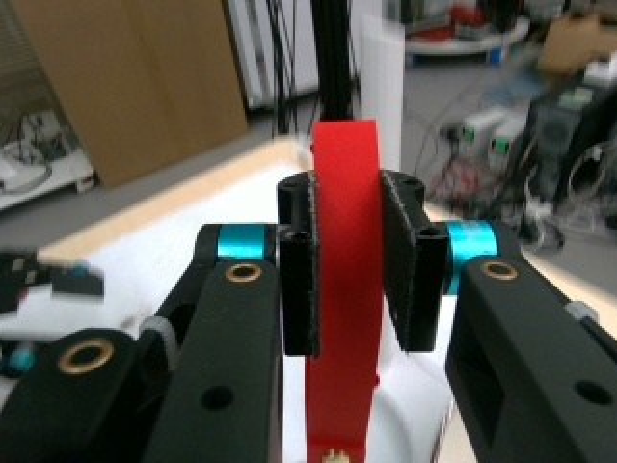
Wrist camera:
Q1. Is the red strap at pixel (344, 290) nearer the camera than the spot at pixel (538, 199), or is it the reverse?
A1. red strap at pixel (344, 290)

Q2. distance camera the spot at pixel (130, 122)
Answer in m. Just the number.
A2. 1.86

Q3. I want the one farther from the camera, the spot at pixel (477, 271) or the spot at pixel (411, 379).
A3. spot at pixel (411, 379)

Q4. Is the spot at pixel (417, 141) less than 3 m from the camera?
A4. yes

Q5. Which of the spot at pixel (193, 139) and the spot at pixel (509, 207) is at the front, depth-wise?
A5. spot at pixel (509, 207)

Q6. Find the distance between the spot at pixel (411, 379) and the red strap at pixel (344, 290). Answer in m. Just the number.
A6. 0.23

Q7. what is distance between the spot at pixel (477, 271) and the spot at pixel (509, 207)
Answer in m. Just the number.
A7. 1.58

